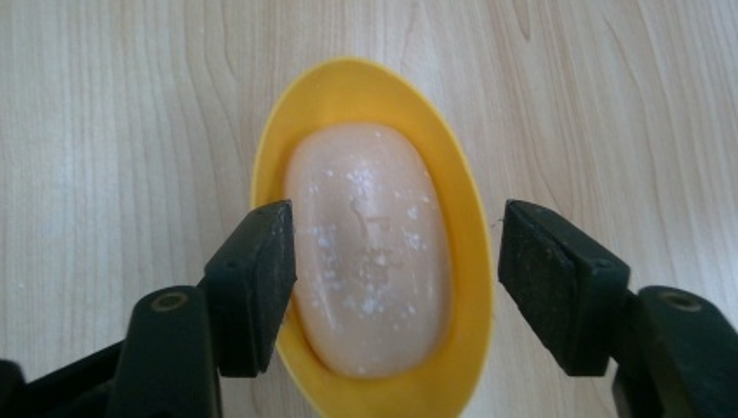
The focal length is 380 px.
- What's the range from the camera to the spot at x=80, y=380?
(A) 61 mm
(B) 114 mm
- (A)
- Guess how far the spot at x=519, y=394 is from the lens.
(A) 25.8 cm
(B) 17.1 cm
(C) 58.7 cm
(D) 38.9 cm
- (B)
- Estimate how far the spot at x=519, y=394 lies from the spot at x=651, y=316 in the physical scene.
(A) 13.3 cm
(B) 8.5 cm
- (A)
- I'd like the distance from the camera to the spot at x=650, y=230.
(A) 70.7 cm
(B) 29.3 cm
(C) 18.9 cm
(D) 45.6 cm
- (C)
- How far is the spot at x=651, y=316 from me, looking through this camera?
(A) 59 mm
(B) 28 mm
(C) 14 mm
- (A)
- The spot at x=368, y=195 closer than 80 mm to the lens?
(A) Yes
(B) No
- (B)
